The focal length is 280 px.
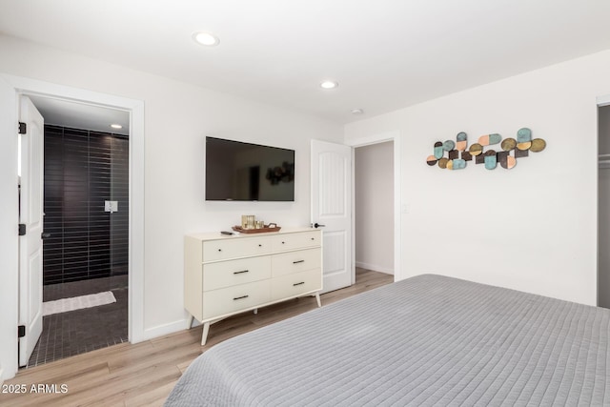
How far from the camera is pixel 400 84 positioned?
2.73 m

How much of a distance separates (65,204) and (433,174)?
4956 mm

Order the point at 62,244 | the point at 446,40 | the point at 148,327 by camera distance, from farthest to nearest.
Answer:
the point at 62,244 > the point at 148,327 > the point at 446,40

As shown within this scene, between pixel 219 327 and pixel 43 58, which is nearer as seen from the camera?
pixel 43 58

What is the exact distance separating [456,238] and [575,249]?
911mm

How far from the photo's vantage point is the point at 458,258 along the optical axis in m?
2.93

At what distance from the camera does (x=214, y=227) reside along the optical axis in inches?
115

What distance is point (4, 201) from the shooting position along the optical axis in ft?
6.14

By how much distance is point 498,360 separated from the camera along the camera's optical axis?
1.00 meters

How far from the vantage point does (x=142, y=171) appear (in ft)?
8.02

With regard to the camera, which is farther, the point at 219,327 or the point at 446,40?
the point at 219,327

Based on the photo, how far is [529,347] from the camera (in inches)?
43.3

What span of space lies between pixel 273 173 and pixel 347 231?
146cm

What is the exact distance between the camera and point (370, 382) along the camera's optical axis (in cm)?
87

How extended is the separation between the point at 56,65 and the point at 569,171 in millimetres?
4034

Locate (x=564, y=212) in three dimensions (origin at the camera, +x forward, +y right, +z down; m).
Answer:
(2.29, 2.10, 0.07)

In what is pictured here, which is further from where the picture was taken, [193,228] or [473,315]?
[193,228]

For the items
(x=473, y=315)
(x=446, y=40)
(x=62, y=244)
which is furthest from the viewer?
(x=62, y=244)

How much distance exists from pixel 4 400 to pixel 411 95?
3987 millimetres

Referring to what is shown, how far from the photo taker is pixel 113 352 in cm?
226

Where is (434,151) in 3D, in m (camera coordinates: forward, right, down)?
(3.12, 1.42, -0.58)

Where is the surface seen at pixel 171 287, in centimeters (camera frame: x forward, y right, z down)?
(263, -124, 78)

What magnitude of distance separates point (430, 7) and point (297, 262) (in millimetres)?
2408
